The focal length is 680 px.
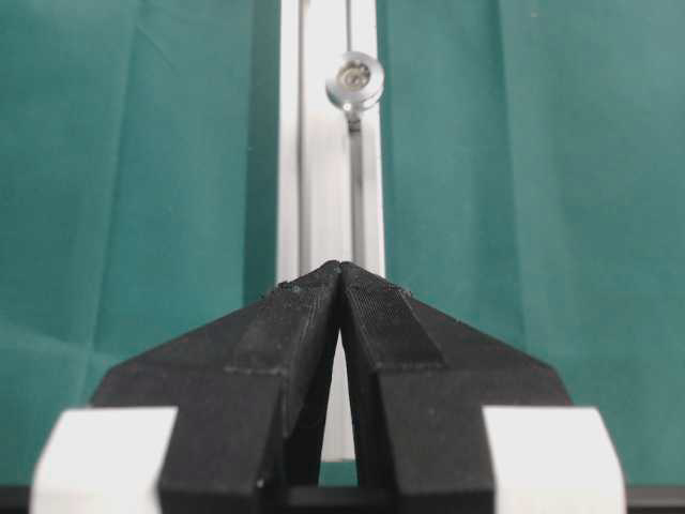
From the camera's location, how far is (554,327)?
1.236 feet

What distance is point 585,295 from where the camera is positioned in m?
0.38

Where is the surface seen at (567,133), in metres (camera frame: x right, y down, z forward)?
(0.147, -0.074, 0.422)

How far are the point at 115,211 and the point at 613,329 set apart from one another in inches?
11.59

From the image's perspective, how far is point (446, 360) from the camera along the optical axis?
0.223 feet

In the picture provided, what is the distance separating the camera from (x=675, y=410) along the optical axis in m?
0.36

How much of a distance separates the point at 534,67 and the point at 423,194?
119 mm

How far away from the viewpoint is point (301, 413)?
0.09 meters

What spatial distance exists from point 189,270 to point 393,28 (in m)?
0.21

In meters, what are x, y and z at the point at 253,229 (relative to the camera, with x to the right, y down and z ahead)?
(-0.046, -0.014, 0.403)

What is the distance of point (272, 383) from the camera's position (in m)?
0.06

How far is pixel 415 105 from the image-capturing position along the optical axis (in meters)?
0.43

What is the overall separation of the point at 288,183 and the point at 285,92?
0.07m

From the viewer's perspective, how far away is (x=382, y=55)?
1.452 ft

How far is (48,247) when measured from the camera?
0.40m

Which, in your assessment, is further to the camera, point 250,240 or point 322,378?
point 250,240

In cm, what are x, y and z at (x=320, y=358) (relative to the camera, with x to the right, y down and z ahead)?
(-0.1, 1.6, 10.1)

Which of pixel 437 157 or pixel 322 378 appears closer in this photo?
pixel 322 378

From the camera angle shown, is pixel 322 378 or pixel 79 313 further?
pixel 79 313

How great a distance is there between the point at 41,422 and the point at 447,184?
26.4 centimetres

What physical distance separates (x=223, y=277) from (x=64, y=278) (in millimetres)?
91
